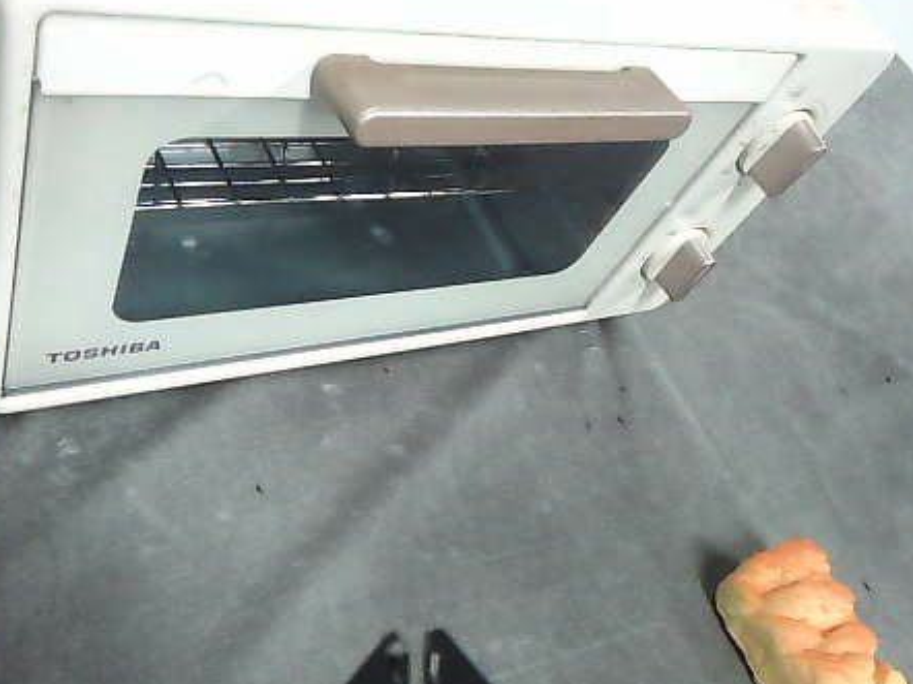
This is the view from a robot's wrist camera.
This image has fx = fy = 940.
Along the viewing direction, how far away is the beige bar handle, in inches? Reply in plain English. It's roughly 10.9 inches from the lens.
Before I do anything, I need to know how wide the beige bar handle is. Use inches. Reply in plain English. Around 1.0 inches across.
